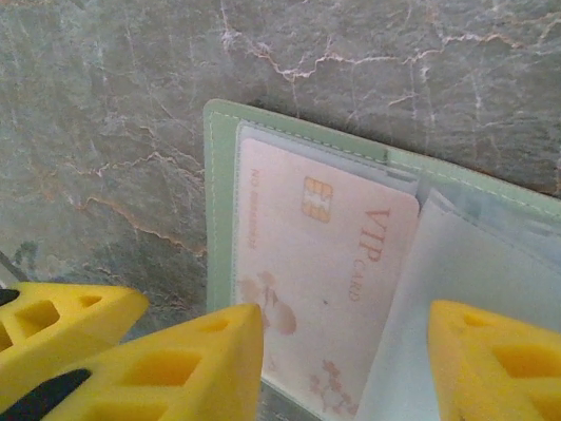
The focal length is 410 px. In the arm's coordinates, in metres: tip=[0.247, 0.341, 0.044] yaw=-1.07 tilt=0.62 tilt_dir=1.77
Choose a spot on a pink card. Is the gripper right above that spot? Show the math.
Pink card: at (324, 233)
Where the gripper would land: (382, 282)
Error right in the picture ≈ -0.017 m
Error up in the picture ≈ 0.010 m
Picture right, in the arm's axes = (cos(yaw), sin(yaw)) = (cos(-1.07), sin(-1.07)) = (0.480, -0.877)
Picture up, in the arm's axes = (-sin(yaw), cos(yaw)) = (0.877, 0.480)
Move = error right × picture right + error up × picture up = -0.017 × (0.480, -0.877) + 0.010 × (0.877, 0.480) = (0.001, 0.020) m
Target = tip + move = (0.247, 0.341) + (0.001, 0.020) = (0.248, 0.361) m
Length of the move = √(0.001² + 0.020²) = 0.02002 m
Lined up (within 0.02 m)? 0.02002 ≥ 0.02, so no
